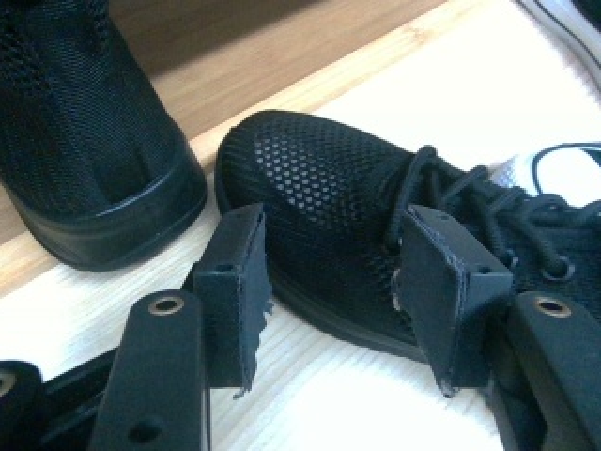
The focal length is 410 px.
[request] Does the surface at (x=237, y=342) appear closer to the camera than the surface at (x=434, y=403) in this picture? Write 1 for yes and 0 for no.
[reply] 1
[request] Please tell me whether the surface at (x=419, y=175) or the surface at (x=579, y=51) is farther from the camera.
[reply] The surface at (x=579, y=51) is the more distant one.
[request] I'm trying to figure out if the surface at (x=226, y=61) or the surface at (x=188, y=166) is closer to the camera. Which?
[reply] The surface at (x=188, y=166), by the look of it.
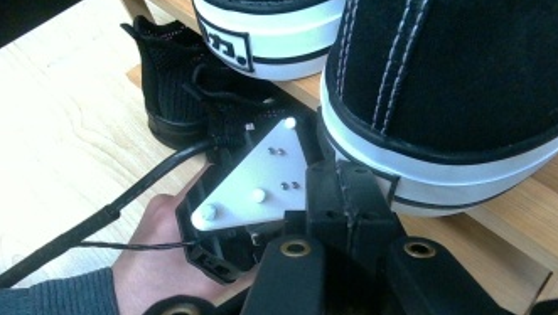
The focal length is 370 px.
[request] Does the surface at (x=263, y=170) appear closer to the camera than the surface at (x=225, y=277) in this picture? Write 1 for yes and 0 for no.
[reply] 1
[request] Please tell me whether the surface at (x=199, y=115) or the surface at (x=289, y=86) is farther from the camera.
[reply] The surface at (x=199, y=115) is the more distant one.
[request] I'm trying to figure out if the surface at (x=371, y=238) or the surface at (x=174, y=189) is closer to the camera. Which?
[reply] The surface at (x=371, y=238), by the look of it.
